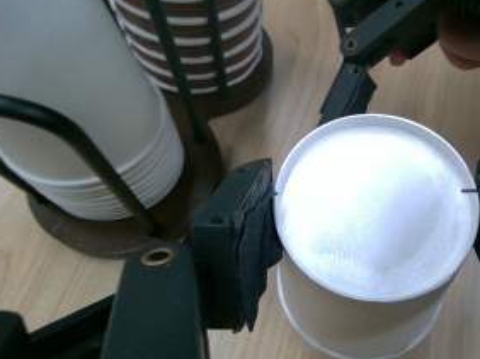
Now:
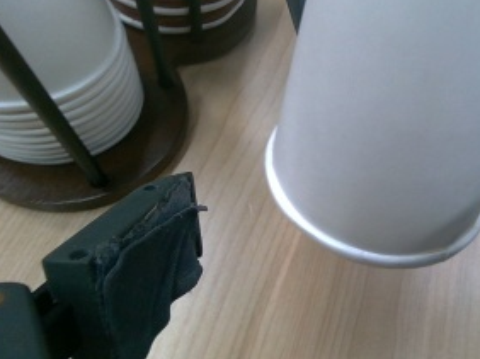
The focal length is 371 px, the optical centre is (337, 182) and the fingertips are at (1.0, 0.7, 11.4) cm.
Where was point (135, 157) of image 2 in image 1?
[181, 207]
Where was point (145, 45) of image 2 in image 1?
[181, 105]
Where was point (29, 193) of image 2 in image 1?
[100, 245]
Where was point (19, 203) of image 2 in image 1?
[93, 254]
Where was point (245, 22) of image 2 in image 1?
[264, 74]
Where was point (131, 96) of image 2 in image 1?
[175, 156]
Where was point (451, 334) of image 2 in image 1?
[469, 344]
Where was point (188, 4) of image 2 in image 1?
[214, 68]
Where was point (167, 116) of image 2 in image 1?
[204, 168]
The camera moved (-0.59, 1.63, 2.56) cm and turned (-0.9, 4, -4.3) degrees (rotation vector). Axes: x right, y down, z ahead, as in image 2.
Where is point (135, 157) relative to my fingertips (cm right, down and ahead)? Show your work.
Match in image 1: (181, 207)
Lens distortion: small
With the camera's turn undone = (181, 207) rotated by (0.9, -4, 4.3) degrees = (148, 189)
Parallax in y = 189 − 157 = 32 px
Pixels from centre = 189 − 182 = 7 px
Depth = (focal length × move down − pixels from centre × move ahead) / parallax = (371 × 1.63 − 7 × 2.56) / 32 = (604.73 − 17.92) / 32 = 586.81 / 32 = 18.3 cm
Right of the camera = (x − centre x) × depth / focal length = (135 − 337) × 18.3 / 371 = -10.0 cm
Down from the camera = (y − centre y) × depth / focal length = (157 − 182) × 18.3 / 371 = -1.2 cm
From the fingertips = (right, down, depth) − fingertips = (-10.0, -1.2, 18.3) − (1.0, 0.7, 11.4) = (-11.0, -1.9, 6.9) cm
Would closing now pinch that exact spot? no
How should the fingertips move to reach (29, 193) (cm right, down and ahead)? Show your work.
Match in image 1: (100, 245)
Lens distortion: small
With the camera's turn undone = (100, 245) rotated by (0.9, -4, 4.3) degrees = (58, 222)
Parallax in x = 58 − 29 = 29 px
Pixels from centre = 58 − 337 = -279 px
Depth = (focal length × move right − pixels from centre × move ahead) / parallax = (371 × (-0.59) − (-279) × 2.56) / 29 = (-218.89 − (-714.24)) / 29 = 495.35 / 29 = 17.1 cm
Right of the camera = (x − centre x) × depth / focal length = (29 − 337) × 17.1 / 371 = -14.2 cm
Down from the camera = (y − centre y) × depth / focal length = (193 − 182) × 17.1 / 371 = 0.5 cm
From the fingertips = (right, down, depth) − fingertips = (-14.2, 0.5, 17.1) − (1.0, 0.7, 11.4) = (-15.2, -0.2, 5.7) cm
Would closing now pinch that exact spot? no
